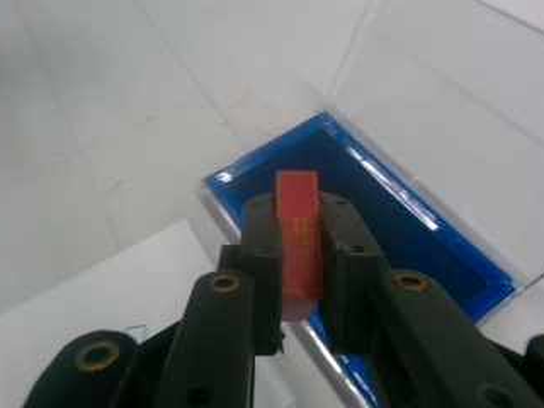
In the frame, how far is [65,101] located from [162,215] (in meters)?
0.129

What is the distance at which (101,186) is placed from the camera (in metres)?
0.220

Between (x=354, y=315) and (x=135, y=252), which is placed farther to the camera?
(x=135, y=252)

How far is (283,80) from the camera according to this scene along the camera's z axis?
25.9 centimetres

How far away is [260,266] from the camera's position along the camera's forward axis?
0.251ft

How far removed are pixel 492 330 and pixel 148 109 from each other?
0.772 ft

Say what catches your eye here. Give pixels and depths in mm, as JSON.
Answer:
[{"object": "blue tray", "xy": [412, 230], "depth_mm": 177}, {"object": "red block", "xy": [298, 237], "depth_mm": 92}]

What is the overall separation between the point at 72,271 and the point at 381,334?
176mm

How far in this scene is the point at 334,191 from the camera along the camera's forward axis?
0.629ft

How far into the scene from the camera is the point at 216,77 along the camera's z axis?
26.4cm

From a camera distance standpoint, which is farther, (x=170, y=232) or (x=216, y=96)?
(x=216, y=96)

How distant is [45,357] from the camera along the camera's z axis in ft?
0.554

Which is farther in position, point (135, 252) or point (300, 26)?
point (300, 26)

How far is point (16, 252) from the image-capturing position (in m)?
0.199

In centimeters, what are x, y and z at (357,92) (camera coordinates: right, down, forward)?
(5.7, -7.5, 24.9)

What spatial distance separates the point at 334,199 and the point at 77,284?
0.497 ft

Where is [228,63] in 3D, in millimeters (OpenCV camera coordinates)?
(-32, -104, 272)

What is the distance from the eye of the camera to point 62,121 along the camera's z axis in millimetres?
249
